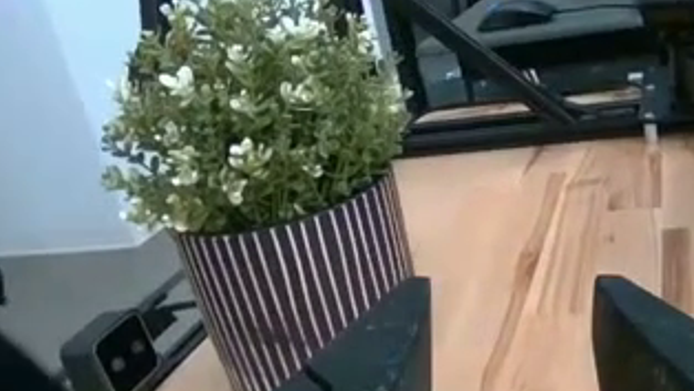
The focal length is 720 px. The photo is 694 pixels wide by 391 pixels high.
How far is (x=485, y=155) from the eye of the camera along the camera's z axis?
2.488ft

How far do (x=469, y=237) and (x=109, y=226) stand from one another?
2474mm

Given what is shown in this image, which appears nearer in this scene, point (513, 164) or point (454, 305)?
point (454, 305)

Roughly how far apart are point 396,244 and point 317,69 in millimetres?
118

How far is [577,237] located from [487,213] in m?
0.104

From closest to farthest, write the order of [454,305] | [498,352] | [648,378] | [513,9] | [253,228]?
[648,378] → [253,228] → [498,352] → [454,305] → [513,9]

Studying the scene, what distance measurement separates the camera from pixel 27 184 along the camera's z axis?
2862mm

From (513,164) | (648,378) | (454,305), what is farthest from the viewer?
(513,164)

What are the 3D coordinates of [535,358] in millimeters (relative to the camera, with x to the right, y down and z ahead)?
(111, 95, 407)

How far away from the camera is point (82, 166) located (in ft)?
9.039

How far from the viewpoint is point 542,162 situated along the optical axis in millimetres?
701

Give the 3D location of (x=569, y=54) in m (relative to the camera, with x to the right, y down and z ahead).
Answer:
(0.312, -0.198, 0.967)

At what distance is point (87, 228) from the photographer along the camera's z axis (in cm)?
287.7

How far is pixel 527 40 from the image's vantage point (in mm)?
982

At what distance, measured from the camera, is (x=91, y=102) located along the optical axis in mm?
2632

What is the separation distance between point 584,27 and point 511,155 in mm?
334

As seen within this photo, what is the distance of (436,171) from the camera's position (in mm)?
750

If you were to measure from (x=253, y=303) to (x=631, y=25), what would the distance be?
743 mm

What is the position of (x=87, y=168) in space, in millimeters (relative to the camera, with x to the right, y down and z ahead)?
(-923, -98, 2755)

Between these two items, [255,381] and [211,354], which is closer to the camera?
[255,381]

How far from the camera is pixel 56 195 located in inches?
112.08

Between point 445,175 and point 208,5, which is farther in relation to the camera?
point 445,175

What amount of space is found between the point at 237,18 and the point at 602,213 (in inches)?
13.32
